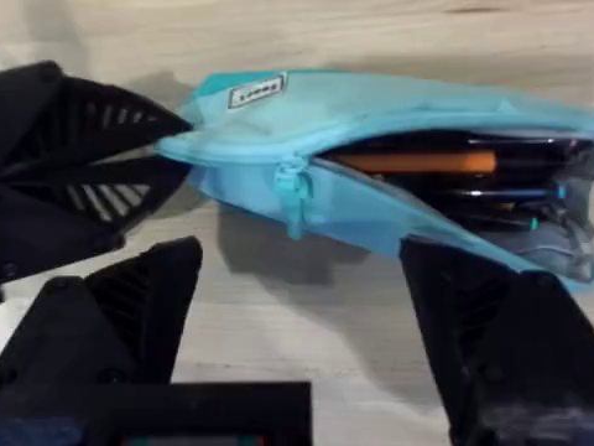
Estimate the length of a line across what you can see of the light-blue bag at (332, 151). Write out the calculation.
Actual size ≈ 19.8 cm
Endpoints: (194, 126), (588, 198)
Size in pixels = sqrt((588 - 194)^2 + (198 - 126)^2) = 401 px
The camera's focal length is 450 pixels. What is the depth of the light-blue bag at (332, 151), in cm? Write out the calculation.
Distance from the camera = focal length * actual size / size in pixels = 450 * 19.8 / 401 = 22.2 cm
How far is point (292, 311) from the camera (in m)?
0.31
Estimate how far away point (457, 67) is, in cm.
26.6
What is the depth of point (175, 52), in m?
0.29
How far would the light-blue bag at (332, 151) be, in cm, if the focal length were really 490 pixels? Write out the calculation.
Distance from the camera = focal length * actual size / size in pixels = 490 * 19.8 / 401 = 24.2 cm
